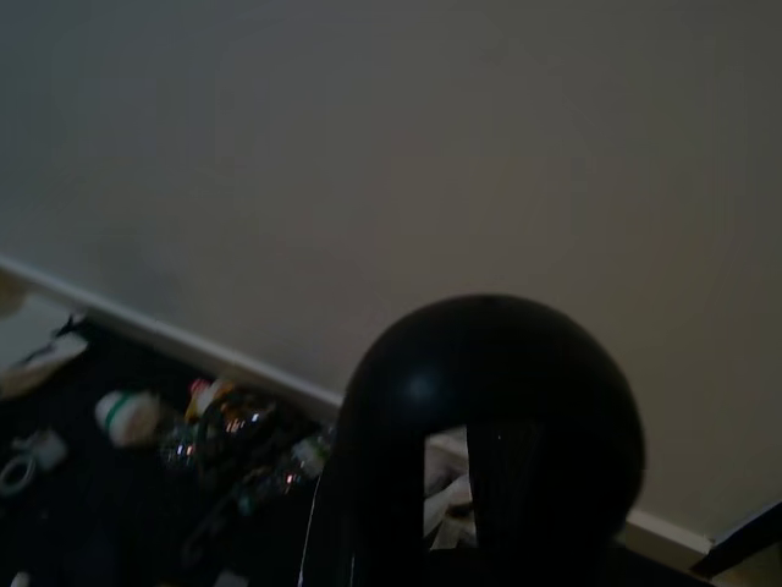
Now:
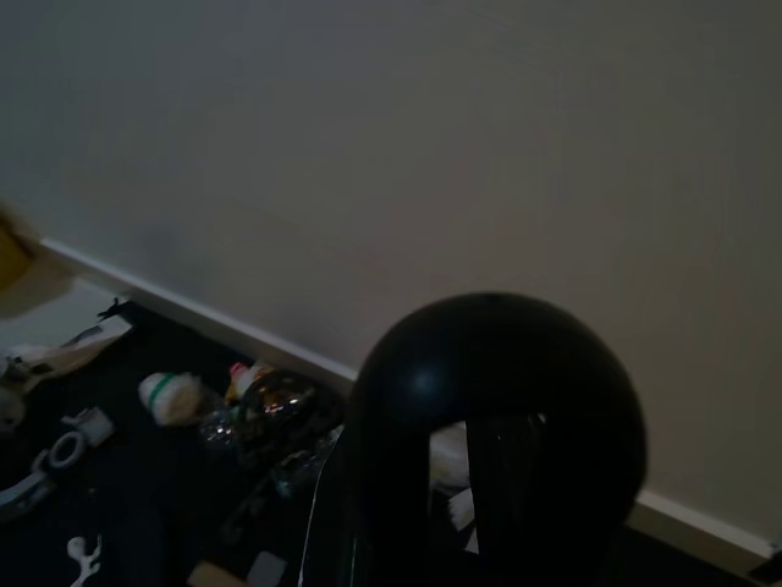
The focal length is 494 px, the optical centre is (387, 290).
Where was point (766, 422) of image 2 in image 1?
[699, 425]
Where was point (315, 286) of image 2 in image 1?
[276, 303]
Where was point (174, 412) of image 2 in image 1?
[132, 432]
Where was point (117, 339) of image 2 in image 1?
[72, 359]
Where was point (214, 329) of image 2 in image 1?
[174, 346]
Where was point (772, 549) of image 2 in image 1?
[711, 544]
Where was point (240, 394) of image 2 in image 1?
[200, 411]
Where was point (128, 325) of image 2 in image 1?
[83, 344]
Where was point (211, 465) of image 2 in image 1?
[171, 485]
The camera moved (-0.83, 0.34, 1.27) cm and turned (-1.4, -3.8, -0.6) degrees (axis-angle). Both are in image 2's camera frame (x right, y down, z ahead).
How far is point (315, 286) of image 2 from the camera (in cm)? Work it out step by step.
Same point in image 1: (276, 303)
Lens distortion: small
Without the rotation = (276, 303) rotated by (1.4, 3.8, 0.6) degrees = (310, 290)
Parallax in x = 310 - 315 = -5 px, too small to triangulate
Depth ≈ 52.6 cm
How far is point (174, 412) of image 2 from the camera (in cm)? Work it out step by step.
Same point in image 1: (132, 432)
Lens distortion: small
Without the rotation = (132, 432) rotated by (1.4, 3.8, 0.6) degrees = (172, 412)
Parallax in x = 172 - 174 = -2 px, too small to triangulate
Depth ≈ 62.7 cm
